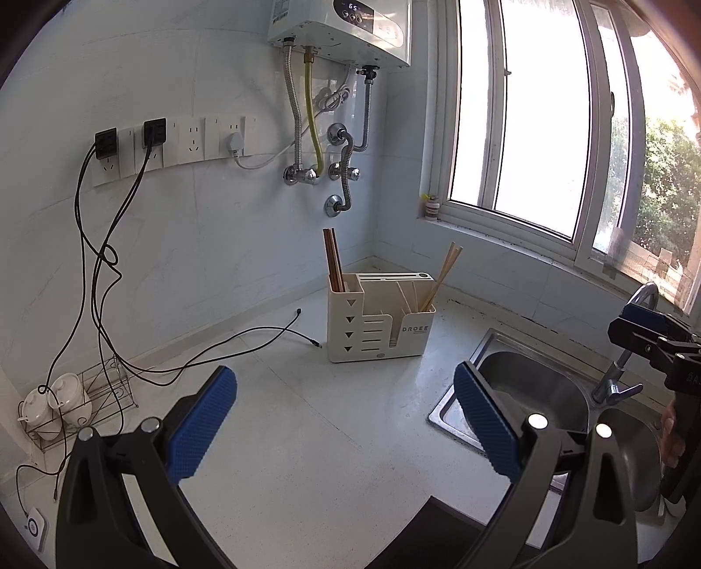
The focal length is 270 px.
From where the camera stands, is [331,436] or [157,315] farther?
[157,315]

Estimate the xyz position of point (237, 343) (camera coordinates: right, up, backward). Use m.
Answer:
(-0.255, -0.116, -0.586)

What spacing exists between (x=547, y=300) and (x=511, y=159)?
1.436ft

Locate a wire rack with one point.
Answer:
[105, 385]

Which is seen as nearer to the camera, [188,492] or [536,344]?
[188,492]

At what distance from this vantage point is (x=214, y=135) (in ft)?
1.33

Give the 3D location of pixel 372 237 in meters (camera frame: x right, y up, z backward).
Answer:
(0.091, 0.201, -0.934)

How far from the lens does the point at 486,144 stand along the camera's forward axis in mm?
652

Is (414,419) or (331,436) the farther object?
(414,419)

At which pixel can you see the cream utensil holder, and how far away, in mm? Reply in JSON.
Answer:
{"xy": [379, 317], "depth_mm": 505}

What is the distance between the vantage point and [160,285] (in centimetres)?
45.7

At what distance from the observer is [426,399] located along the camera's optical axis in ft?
1.55

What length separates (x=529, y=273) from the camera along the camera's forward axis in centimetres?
61.9

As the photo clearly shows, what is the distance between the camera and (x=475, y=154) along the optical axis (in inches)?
27.21

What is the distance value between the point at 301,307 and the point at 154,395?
0.45m

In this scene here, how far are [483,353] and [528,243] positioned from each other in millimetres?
355

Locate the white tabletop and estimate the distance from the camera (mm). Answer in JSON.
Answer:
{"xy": [306, 437], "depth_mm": 393}

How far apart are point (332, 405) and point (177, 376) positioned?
0.33 metres

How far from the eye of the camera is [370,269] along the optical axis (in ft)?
3.14

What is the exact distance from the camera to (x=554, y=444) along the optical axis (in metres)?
0.05
